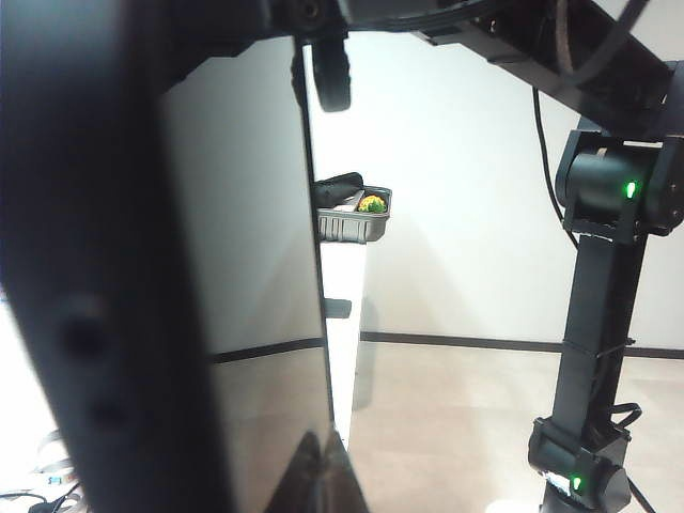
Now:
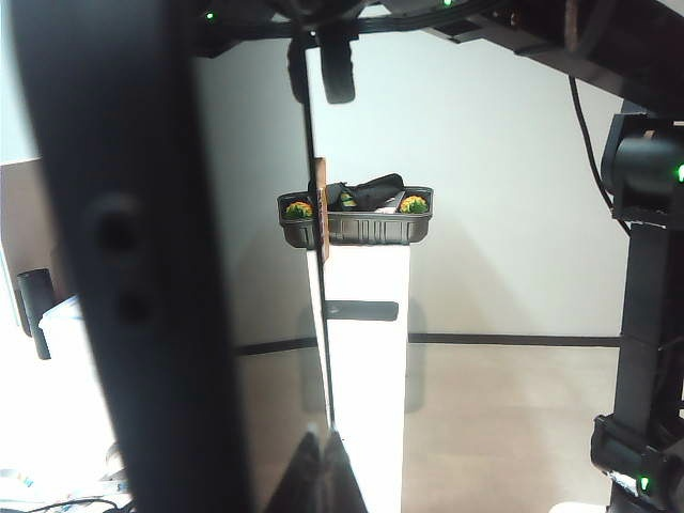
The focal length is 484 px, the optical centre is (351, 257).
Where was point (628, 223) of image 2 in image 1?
[577, 235]
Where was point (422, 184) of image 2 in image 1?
[381, 185]
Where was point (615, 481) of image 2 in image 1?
[549, 481]
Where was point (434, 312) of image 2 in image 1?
[386, 312]
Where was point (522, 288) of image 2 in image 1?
[472, 291]
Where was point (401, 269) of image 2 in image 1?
[357, 268]
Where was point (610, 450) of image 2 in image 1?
[547, 451]
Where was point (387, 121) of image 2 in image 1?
[350, 119]
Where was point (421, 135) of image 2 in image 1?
[383, 135]
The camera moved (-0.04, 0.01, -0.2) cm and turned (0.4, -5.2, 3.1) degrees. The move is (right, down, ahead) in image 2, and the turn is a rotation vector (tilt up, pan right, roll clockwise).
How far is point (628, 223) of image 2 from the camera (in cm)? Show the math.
Match in image 1: (577, 235)
Lens distortion: small
Corrected for the turn = (577, 235) rotated by (-0.4, 5.2, -3.1) degrees = (631, 223)
Parallax in x = 631 - 628 = 3 px, too small to triangulate
Depth ~ 39.7 cm
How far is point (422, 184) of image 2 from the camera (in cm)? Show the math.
Match in image 1: (381, 185)
Lens distortion: small
Corrected for the turn = (381, 185) rotated by (-0.4, 5.2, -3.1) degrees = (421, 185)
Parallax in x = 421 - 422 = -1 px, too small to triangulate
Depth ~ 213.5 cm
